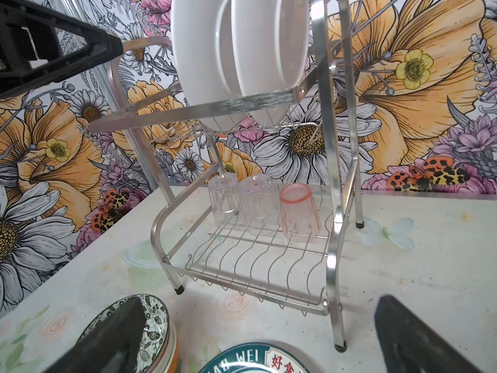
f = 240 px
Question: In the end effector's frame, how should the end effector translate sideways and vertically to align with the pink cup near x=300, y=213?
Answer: right: 0.074 m and down: 0.152 m

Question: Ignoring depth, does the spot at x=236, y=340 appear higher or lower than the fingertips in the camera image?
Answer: lower

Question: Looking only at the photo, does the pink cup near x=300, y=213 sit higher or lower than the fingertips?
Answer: higher

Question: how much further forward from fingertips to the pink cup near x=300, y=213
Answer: 0.272 m

